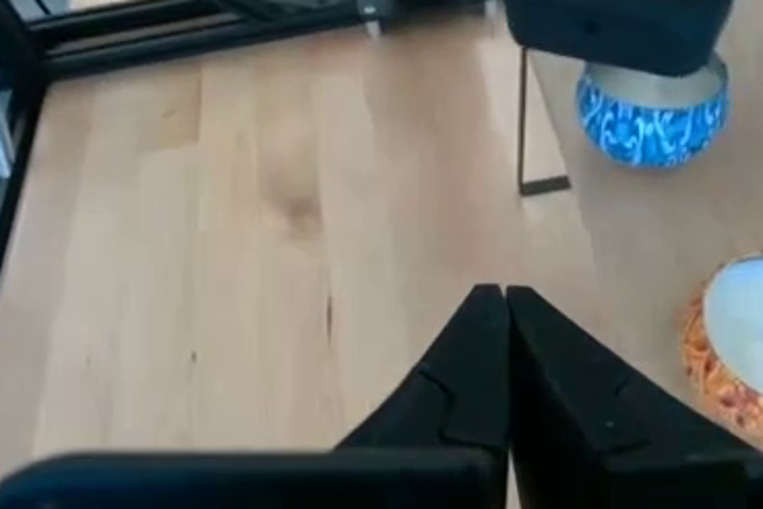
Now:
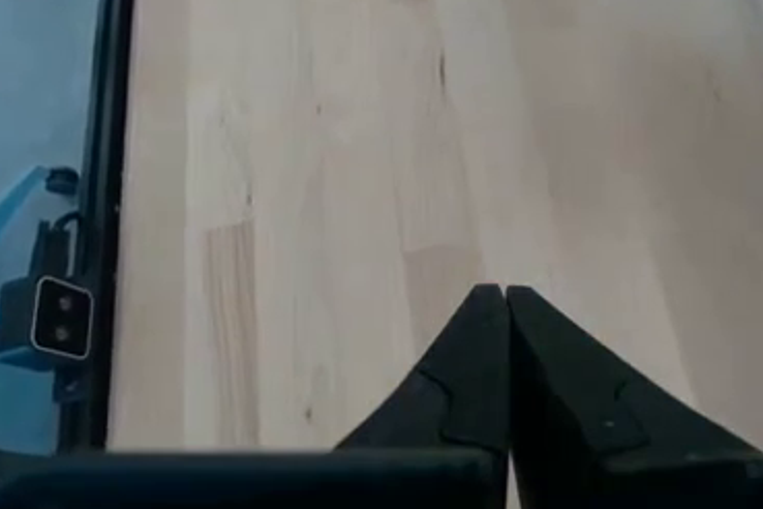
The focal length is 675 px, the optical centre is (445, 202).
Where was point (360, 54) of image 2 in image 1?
[245, 295]
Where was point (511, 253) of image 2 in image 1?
out of view
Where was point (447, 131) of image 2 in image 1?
[329, 386]
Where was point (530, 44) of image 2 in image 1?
[419, 291]
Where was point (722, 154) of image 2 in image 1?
hidden
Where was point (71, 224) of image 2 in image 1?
out of view
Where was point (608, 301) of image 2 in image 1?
out of view
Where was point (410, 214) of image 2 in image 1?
hidden
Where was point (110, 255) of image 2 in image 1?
out of view
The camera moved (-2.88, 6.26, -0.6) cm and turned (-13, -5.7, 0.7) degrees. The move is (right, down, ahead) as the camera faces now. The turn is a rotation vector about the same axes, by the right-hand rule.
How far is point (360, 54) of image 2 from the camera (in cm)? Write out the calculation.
Same point in image 1: (245, 295)
Lens distortion: small
Without the rotation = (245, 295) rotated by (13, 5.7, -0.7) degrees = (318, 143)
Disparity in y = 143 - 54 = 89 px
Pixels from centre = 143 - 202 = -59 px
Depth = (focal length × move down - pixels from centre × move ahead) / disparity = (675 × 6.26 - (-59) × (-0.6)) / 89 = (4225.5 - 35.4) / 89 = 4190.1 / 89 = 47.1 cm
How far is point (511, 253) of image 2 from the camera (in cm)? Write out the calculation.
Same point in image 1: out of view, so can't triangulate
Depth ≈ 39.3 cm
